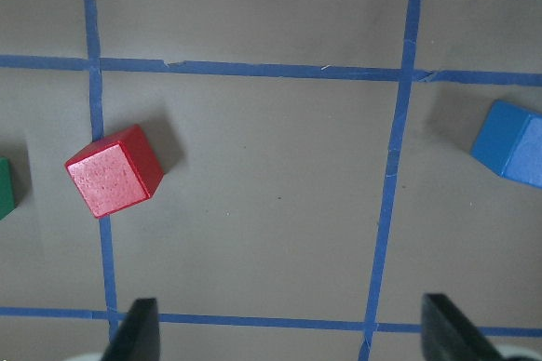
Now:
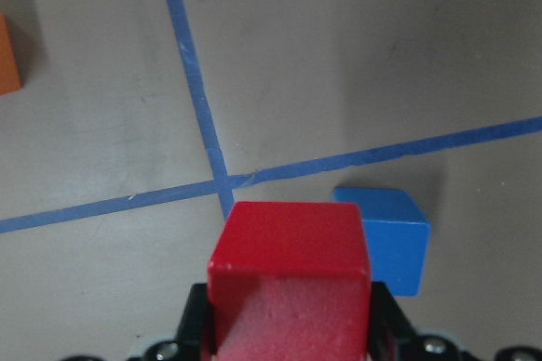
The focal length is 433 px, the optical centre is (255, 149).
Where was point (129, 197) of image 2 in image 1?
[322, 67]
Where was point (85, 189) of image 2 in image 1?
[285, 50]
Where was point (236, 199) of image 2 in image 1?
[412, 91]
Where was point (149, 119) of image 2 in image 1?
[366, 0]
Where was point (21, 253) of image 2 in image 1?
[202, 97]
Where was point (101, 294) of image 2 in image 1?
[260, 151]
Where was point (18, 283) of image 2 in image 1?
[187, 124]
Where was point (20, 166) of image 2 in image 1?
[235, 14]
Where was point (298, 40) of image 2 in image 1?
out of view
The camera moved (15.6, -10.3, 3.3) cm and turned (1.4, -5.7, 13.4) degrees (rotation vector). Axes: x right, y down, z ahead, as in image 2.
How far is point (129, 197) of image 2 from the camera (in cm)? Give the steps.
Same point in image 1: (322, 67)
Lens distortion: small
Corrected for the turn = (322, 67) rotated by (-1.4, 5.7, -13.4) degrees = (346, 58)
Shift in x = 346 − 129 = 217 px
Pixels from centre = 346 − 255 = 91 px
Depth = (focal length × move right − pixels from centre × move ahead) / shift = (433 × 15.6 − 91 × 3.3) / 217 = (6754.8 − 300.3) / 217 = 6454.5 / 217 = 29.7 cm
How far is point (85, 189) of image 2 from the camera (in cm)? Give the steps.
Same point in image 1: (285, 50)
Lens distortion: small
Corrected for the turn = (285, 50) rotated by (-1.4, 5.7, -13.4) degrees = (305, 51)
Shift in x = 305 − 85 = 220 px
Pixels from centre = 305 − 255 = 50 px
Depth = (focal length × move right − pixels from centre × move ahead) / shift = (433 × 15.6 − 50 × 3.3) / 220 = (6754.8 − 165) / 220 = 6589.8 / 220 = 30.0 cm
